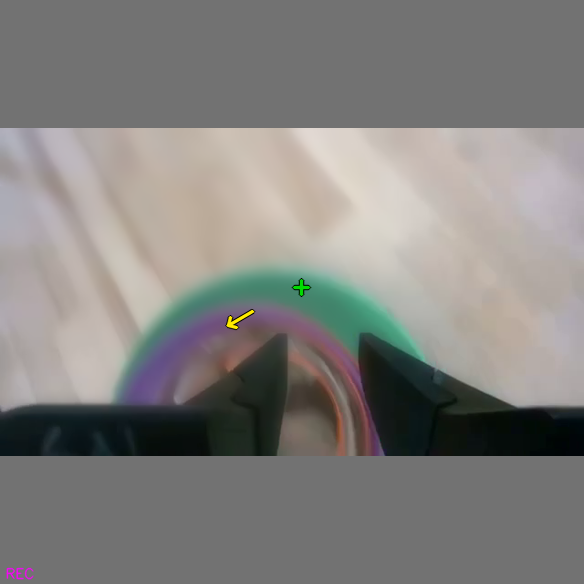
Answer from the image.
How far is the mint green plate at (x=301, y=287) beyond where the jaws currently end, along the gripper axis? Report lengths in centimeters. 11.3 cm
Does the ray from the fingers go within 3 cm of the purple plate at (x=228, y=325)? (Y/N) N
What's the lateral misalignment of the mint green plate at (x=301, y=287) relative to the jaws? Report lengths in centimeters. left 0.4 cm
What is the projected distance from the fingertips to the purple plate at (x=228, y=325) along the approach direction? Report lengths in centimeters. 11.4 cm
